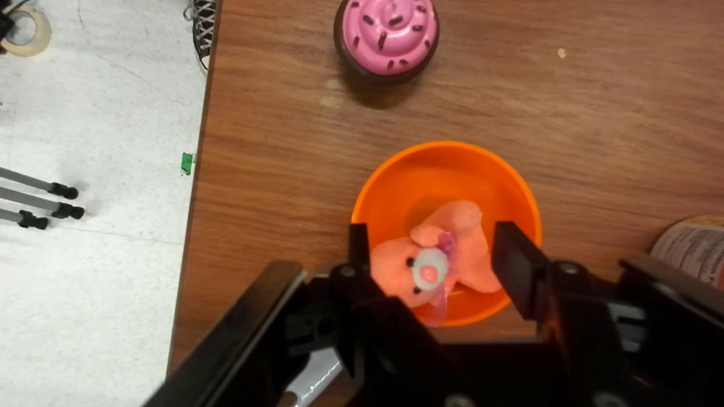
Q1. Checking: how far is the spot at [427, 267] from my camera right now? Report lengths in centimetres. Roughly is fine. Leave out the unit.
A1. 18

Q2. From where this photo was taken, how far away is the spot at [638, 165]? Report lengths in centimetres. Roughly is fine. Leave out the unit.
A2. 23

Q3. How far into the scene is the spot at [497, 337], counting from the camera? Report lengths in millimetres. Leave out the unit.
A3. 231

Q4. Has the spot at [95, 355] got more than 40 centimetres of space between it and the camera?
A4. Yes

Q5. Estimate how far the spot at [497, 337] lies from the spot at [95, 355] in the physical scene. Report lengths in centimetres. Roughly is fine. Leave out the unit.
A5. 107

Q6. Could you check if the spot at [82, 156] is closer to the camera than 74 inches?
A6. Yes

